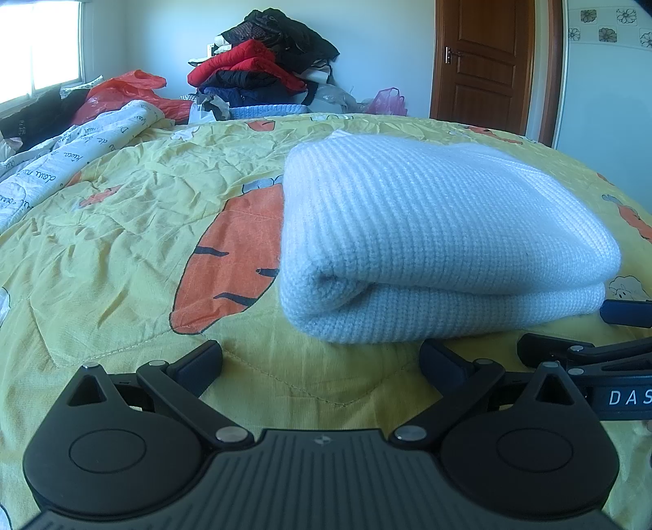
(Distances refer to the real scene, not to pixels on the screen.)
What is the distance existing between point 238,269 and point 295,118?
562mm

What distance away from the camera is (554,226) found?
5.57 inches

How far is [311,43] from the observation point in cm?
165.7

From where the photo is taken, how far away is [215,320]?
163 mm

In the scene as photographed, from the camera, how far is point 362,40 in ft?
5.788

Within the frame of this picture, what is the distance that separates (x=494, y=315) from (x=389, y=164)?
9.6cm

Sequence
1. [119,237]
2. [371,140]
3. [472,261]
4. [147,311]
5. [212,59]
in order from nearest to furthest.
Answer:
[472,261] → [147,311] → [371,140] → [119,237] → [212,59]

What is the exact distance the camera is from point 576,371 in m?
0.087

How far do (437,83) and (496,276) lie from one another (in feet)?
7.857

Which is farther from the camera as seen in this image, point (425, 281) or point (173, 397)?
point (425, 281)

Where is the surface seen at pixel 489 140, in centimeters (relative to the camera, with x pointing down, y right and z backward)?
(-30.0, 38.2, -57.9)

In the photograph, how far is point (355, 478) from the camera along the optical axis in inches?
1.87

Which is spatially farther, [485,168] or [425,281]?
[485,168]

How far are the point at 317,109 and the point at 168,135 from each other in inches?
53.85

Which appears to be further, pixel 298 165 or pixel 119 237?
pixel 119 237

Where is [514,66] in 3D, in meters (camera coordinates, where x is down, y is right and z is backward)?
(-1.634, 1.531, -1.659)

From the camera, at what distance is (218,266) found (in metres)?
0.201

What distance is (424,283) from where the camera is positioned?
0.124 m

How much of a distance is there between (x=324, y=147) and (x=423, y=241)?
4.22 inches

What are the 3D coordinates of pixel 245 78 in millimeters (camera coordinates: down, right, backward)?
(-1027, -402, -1352)

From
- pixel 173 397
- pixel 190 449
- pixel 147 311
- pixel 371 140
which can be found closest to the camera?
pixel 190 449

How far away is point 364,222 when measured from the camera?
11.8 centimetres

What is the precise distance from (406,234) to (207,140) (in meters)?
0.476
